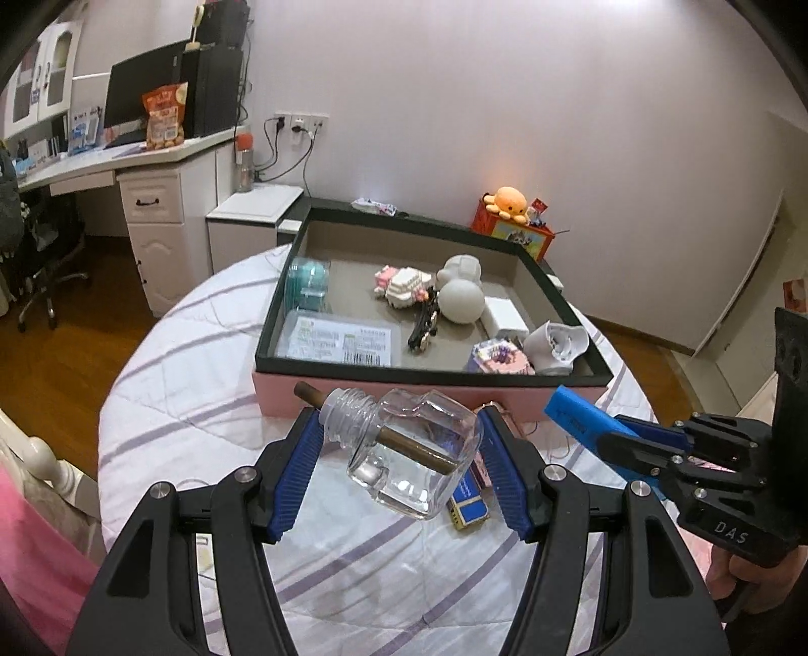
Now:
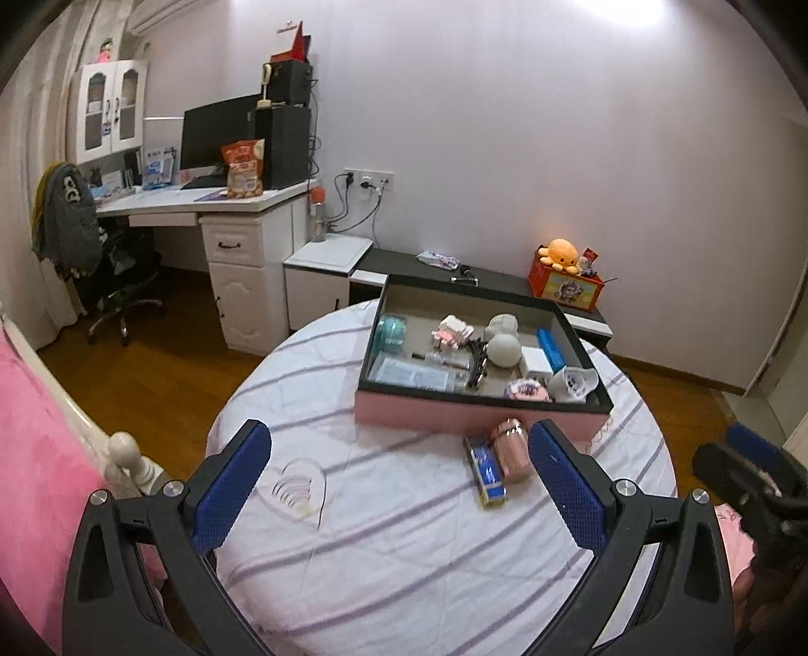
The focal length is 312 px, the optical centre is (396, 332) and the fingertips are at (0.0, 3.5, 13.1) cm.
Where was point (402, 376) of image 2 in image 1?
[325, 341]
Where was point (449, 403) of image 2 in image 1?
[397, 385]
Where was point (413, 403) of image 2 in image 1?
[342, 386]
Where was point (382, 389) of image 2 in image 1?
[290, 369]
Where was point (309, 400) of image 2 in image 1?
[200, 386]
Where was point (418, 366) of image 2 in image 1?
[348, 325]
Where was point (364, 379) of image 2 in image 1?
[265, 352]
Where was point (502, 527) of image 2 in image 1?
[486, 557]
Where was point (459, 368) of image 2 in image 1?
[404, 323]
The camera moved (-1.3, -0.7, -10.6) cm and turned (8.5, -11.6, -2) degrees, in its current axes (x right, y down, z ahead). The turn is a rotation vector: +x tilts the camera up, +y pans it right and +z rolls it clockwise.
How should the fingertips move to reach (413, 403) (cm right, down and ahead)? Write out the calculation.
In image 1: (342, 386)
Lens distortion: small
With the camera's turn undone = (342, 386) rotated by (-8.5, 11.6, 2) degrees = (402, 433)
Parallax in y = 433 − 403 = 30 px
Pixels from centre = 433 − 332 = 101 px
Depth = (focal length × move down − pixels from centre × move ahead) ÷ parallax = (312 × (-0.7) − 101 × (-10.6)) ÷ 30 = (-218.4 − (-1070.6)) ÷ 30 = 852.2 ÷ 30 = 28.4 cm
Right of the camera = (x − centre x) × depth ÷ focal length = (413 − 396) × 28.4 ÷ 312 = 1.5 cm
Down from the camera = (y − centre y) × depth ÷ focal length = (403 − 332) × 28.4 ÷ 312 = 6.5 cm
Offset = (right, down, depth) − fingertips = (1.5, 6.5, 28.4) − (0.0, 3.5, 13.1) = (1.5, 3.0, 15.3) cm
Between the fingers? no
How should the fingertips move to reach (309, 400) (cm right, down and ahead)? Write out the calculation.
In image 1: (200, 386)
Lens distortion: too large to triangulate
Estimated depth ≈ 32.0 cm
Right of the camera ≈ -9.4 cm
Down from the camera ≈ 7.3 cm
Offset = (right, down, depth) − fingertips = (-9.4, 7.3, 32.0) − (0.0, 3.5, 13.1) = (-9.4, 3.8, 18.9) cm
Between the fingers? no
